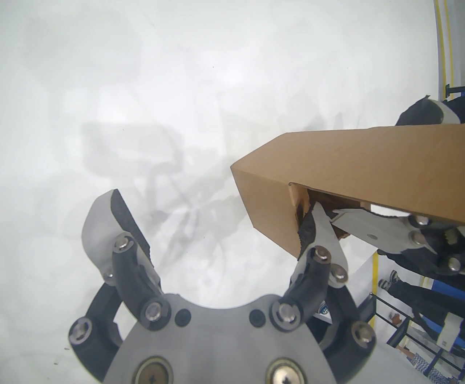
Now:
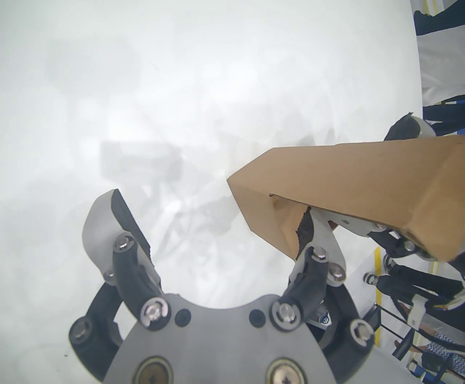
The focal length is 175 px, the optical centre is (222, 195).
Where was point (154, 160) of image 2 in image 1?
[144, 145]
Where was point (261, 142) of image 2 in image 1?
[267, 125]
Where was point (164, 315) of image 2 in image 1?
on the gripper
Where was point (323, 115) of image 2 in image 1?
[333, 97]
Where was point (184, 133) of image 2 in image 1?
[179, 113]
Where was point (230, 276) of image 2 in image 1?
[232, 274]
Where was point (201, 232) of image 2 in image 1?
[200, 228]
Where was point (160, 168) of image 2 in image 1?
[151, 154]
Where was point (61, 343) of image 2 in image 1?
[49, 351]
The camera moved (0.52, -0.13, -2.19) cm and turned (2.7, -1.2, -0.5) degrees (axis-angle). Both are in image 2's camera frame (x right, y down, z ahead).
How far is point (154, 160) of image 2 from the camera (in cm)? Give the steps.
Same point in image 1: (144, 145)
Lens distortion: small
With the camera's turn undone = (144, 145) rotated by (-2.7, 1.2, 0.5) degrees = (150, 154)
Disparity in y = 154 − 160 = -6 px, too small to triangulate
Depth ≈ 16.3 cm
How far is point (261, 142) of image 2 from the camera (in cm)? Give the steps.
Same point in image 1: (267, 125)
Lens distortion: small
With the camera's turn undone = (267, 125) rotated by (-2.7, 1.2, 0.5) degrees = (271, 134)
Disparity in x = 271 − 261 = 10 px
Pixels from centre = 271 − 222 = 49 px
Depth = (focal length × move right − pixels from centre × move ahead) ÷ disparity = (175 × 0.52 − 49 × (-2.19)) ÷ 10 = (91 − (-107.31)) ÷ 10 = 198.31 ÷ 10 = 19.8 cm
